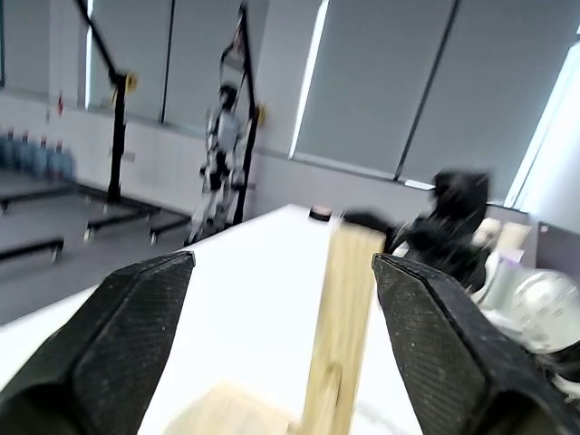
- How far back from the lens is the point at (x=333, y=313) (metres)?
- 0.186 m
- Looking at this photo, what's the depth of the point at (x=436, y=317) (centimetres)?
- 6.1 cm
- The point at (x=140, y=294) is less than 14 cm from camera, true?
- yes
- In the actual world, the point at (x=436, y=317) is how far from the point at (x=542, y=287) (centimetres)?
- 29.8 cm
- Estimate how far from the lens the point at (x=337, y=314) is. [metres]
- 0.186 m
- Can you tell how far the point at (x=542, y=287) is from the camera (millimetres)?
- 267 mm
